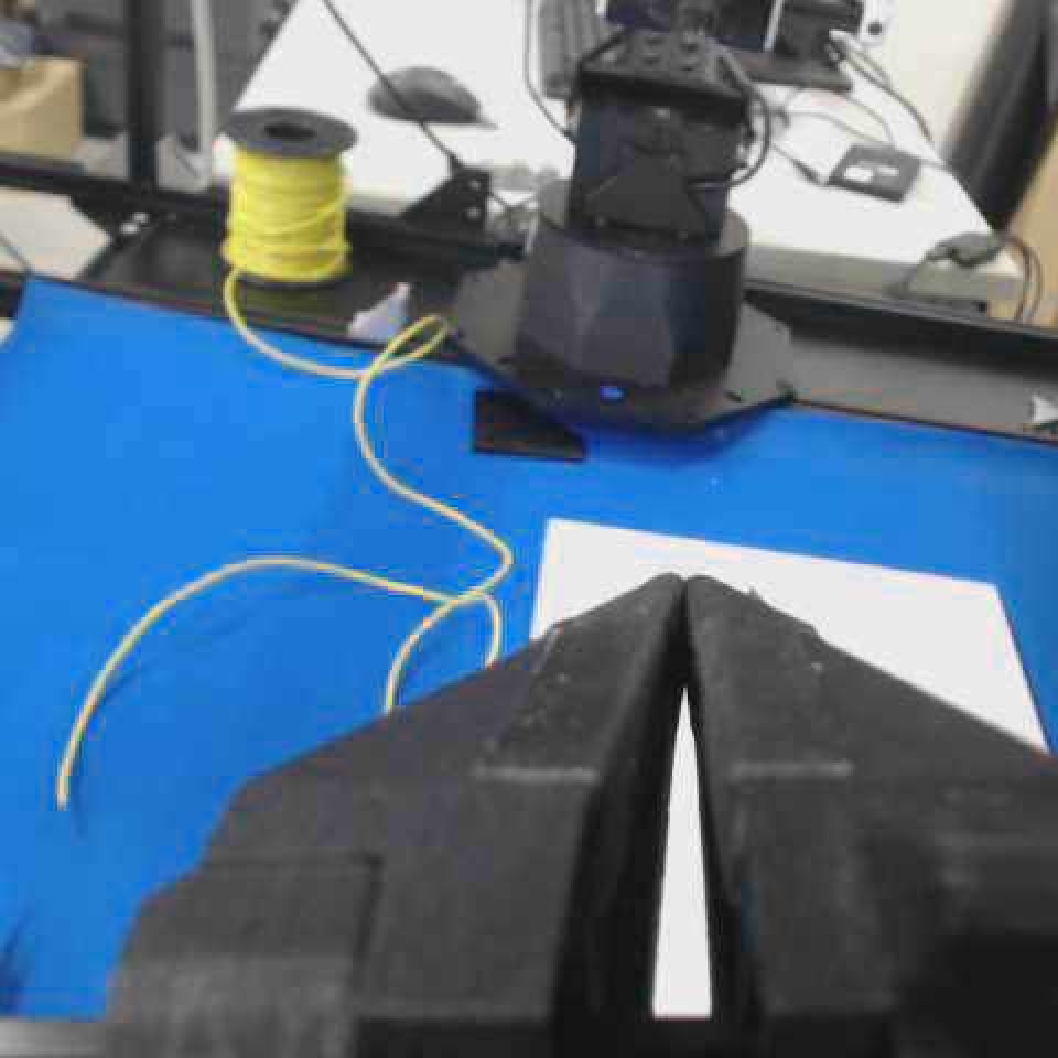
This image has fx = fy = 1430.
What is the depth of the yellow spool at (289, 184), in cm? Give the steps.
Physical span ≈ 10.4 cm
Edges: (286, 287), (292, 109)
Span in pixels = √((292 − 286)² + (287 − 109)²) = 178 px
Depth = focal length × physical span / span in pixels = 1430 × 10.4 / 178 = 83.6 cm
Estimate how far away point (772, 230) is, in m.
1.114
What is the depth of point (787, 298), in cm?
91.9
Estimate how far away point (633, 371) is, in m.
0.738
